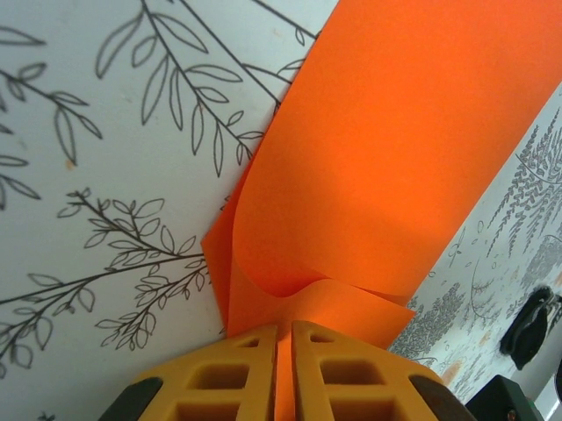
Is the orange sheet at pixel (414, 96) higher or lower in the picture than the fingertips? higher
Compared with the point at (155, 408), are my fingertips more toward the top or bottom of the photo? top
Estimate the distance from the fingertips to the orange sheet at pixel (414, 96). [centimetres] 7.1 cm
